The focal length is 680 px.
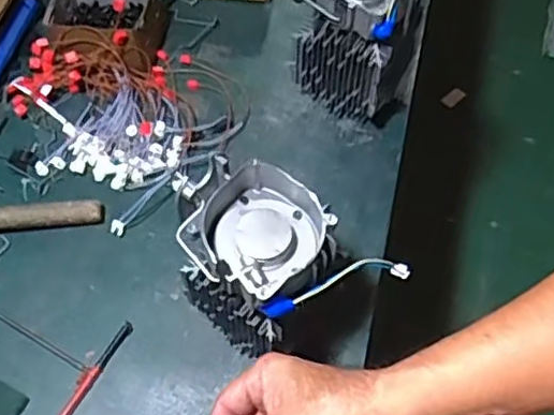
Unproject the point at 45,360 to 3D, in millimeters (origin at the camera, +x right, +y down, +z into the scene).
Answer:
(-258, 171, 745)

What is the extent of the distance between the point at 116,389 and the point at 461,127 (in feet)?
4.332

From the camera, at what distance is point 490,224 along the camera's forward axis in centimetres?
167.4

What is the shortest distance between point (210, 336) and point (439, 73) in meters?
1.319

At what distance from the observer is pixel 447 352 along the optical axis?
0.422 m

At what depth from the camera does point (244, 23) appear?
99.3cm

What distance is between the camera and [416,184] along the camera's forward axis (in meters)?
1.705

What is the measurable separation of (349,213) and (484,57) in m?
1.227

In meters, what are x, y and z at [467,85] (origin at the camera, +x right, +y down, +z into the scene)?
(0.518, -0.334, 1.858)

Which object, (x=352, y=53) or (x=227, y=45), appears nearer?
(x=352, y=53)

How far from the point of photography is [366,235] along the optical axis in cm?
82.3

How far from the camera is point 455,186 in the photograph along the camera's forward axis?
1713mm

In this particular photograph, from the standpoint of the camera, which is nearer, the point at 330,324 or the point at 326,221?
the point at 326,221

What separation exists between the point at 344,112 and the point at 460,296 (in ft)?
2.648

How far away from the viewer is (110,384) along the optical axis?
72.9cm

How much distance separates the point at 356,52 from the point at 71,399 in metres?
0.501

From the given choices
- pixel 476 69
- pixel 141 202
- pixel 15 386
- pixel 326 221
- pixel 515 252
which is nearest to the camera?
pixel 326 221

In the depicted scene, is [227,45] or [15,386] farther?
[227,45]

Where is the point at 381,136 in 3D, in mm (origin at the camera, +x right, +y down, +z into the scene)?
(138, -94, 899)

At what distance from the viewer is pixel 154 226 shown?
0.822m

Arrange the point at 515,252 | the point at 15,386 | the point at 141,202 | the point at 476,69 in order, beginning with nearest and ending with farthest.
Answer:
1. the point at 15,386
2. the point at 141,202
3. the point at 515,252
4. the point at 476,69

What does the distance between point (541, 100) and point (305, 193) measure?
142.7cm

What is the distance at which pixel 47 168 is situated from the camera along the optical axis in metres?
0.854
